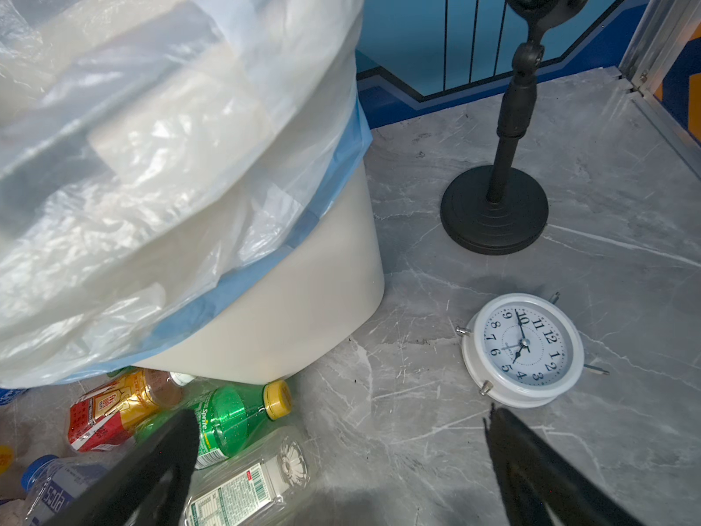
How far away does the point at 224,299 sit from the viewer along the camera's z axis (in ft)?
0.48

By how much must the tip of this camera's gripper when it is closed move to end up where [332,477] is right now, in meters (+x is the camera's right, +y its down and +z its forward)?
(-0.014, 0.139, 0.186)

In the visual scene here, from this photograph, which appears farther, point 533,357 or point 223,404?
point 223,404

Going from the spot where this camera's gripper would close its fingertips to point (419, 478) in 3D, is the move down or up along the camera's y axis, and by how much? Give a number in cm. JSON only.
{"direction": "down", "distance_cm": 12.8}

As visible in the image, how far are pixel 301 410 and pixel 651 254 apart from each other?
38.1 cm

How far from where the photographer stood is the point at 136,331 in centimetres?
11.3

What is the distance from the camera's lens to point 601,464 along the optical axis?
0.24 metres

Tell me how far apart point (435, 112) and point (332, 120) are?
39.5cm

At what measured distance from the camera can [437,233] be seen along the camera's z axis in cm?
36.5

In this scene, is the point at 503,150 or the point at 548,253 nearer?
the point at 503,150

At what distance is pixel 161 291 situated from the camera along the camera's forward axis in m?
0.10

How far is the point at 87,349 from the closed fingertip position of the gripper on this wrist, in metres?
0.10

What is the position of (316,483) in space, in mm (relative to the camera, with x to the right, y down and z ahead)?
(-33, 194, 283)

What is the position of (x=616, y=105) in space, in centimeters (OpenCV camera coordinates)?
(34.1, -18.9, 38.5)

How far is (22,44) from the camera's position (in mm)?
196

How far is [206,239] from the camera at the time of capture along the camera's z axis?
108 mm

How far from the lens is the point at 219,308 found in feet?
0.49

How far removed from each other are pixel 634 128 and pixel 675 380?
0.28 metres

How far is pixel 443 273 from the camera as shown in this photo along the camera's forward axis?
341 mm

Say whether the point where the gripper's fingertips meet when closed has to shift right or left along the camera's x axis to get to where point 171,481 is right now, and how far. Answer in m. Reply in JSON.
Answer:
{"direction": "left", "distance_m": 0.046}

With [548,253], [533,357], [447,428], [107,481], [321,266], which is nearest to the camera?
[107,481]

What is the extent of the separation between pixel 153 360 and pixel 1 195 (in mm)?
132

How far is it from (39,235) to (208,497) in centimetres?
25.5

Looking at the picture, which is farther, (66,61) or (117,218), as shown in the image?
(66,61)

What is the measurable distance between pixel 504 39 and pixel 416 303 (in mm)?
363

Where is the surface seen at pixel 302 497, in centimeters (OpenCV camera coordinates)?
(-4.5, 20.5, 28.1)

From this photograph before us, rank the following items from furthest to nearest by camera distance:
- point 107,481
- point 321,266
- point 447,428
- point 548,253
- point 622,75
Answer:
point 622,75 → point 548,253 → point 447,428 → point 321,266 → point 107,481
